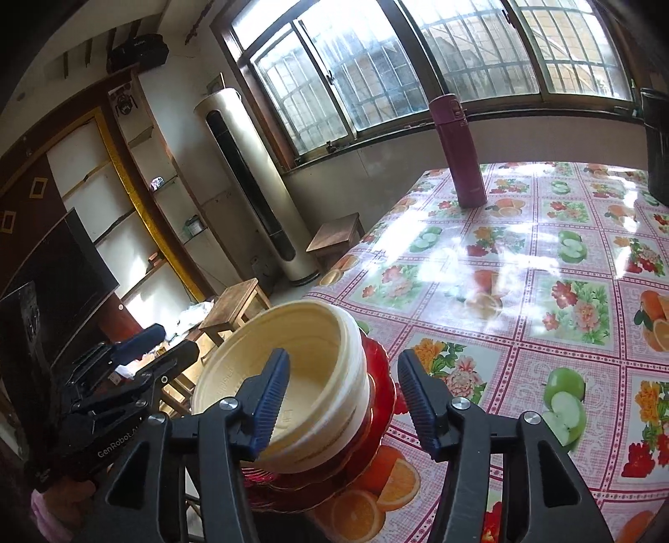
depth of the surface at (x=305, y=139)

approx. 1.866 metres

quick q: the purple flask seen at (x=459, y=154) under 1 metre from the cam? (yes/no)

yes

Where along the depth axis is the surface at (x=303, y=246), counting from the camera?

approx. 2.025 metres

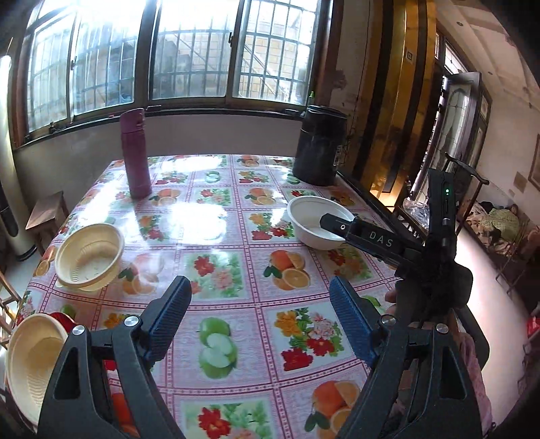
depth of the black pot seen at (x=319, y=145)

approx. 0.574 metres

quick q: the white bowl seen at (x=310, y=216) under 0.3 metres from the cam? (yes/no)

no

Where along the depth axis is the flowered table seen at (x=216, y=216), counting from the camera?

approx. 0.442 metres

